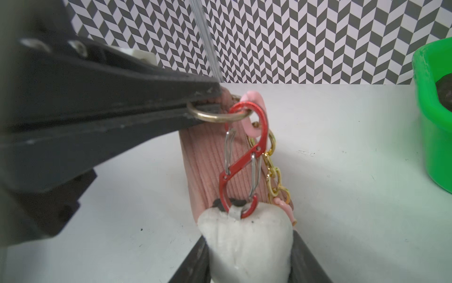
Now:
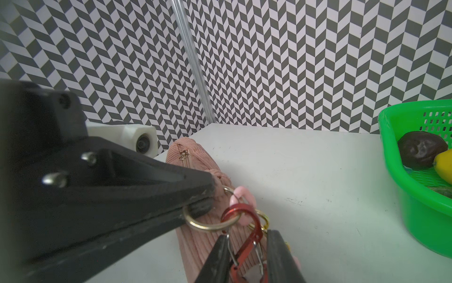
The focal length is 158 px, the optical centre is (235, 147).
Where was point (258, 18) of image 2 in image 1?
out of view
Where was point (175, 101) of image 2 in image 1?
[180, 57]
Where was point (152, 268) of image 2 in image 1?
[168, 210]
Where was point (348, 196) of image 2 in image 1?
[365, 146]
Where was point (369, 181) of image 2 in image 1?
[390, 133]
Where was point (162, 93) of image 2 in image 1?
[166, 48]
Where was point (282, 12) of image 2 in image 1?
out of view
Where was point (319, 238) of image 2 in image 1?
[331, 185]
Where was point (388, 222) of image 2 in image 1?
[407, 170]
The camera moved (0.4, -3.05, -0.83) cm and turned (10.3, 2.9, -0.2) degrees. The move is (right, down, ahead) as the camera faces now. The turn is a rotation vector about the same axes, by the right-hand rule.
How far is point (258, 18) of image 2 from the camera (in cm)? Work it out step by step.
Same point in image 1: out of view, so can't triangulate
Depth by eye ≈ 44.0 cm
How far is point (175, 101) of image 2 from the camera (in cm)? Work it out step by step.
Same point in image 1: (180, 57)
Lens distortion: small, but non-square pixels can throw off triangulation
Depth by eye ≈ 62.9 cm
